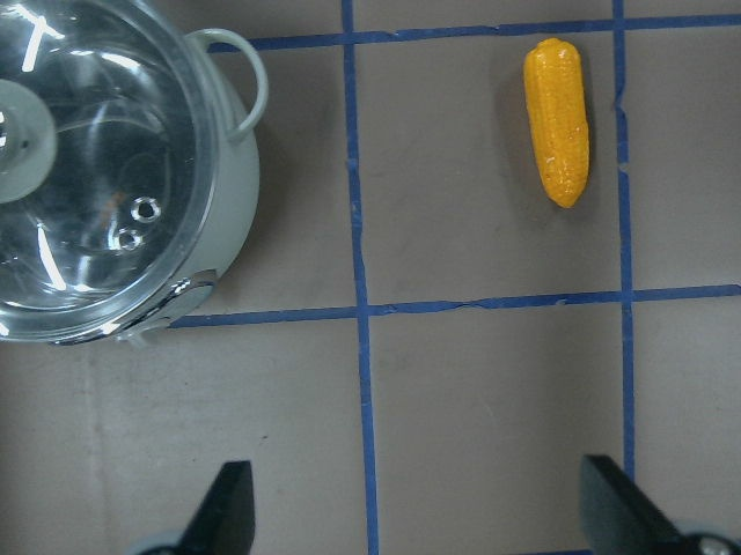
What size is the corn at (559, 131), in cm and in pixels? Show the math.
Real span ≈ 13.7 cm
Endpoints: (548, 39), (568, 207)
Apparent span = √((568 − 548)² + (207 − 39)²) = 169 px
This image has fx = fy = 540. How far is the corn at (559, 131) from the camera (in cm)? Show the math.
Distance from the camera = focal length × real span / apparent span = 540 × 13.7 / 169 = 43.8 cm
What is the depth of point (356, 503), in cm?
48.6
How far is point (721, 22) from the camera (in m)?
0.46
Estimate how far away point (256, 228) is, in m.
0.47
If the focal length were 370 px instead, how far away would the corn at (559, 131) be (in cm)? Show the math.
Distance from the camera = focal length × real span / apparent span = 370 × 13.7 / 169 = 30.0 cm
